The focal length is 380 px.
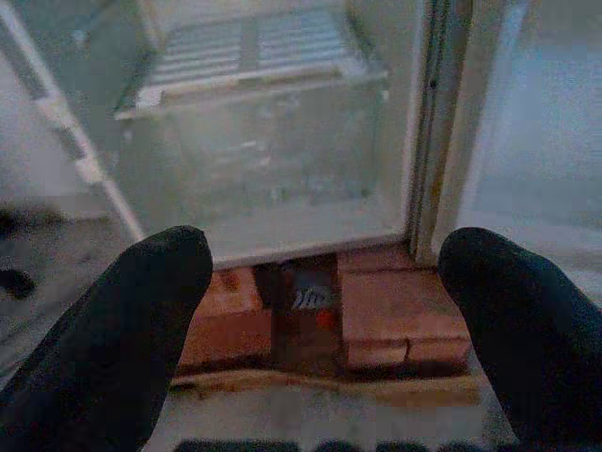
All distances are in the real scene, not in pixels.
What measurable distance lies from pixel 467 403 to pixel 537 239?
39.0 centimetres

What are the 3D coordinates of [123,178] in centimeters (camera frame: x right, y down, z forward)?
(-24.1, -6.6, 51.4)

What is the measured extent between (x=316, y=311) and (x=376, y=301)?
9.59 inches

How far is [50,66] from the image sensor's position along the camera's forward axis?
39.7cm

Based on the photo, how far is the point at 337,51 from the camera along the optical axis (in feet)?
1.673

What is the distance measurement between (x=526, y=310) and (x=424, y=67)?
40.9 centimetres

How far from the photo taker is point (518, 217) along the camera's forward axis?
0.401m

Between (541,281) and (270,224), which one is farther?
(270,224)

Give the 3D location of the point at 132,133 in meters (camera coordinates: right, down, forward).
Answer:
(-0.242, -0.134, 0.541)

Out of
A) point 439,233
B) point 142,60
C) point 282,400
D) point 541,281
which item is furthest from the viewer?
point 282,400

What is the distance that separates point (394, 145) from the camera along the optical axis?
1.789 feet

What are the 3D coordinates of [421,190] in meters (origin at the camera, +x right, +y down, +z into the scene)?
(0.159, -0.049, 0.506)

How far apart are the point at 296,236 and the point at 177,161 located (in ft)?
0.778

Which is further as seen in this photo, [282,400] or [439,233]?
[282,400]

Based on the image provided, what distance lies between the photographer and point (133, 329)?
64 millimetres

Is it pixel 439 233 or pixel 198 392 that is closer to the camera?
pixel 439 233

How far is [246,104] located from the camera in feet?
1.783

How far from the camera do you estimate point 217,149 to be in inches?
24.14

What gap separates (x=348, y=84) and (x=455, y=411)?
565 millimetres

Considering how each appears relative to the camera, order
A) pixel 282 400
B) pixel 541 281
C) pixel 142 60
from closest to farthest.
pixel 541 281
pixel 142 60
pixel 282 400

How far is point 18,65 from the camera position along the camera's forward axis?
0.378 m

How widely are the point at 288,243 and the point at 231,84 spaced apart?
0.856 ft

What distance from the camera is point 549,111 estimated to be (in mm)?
380
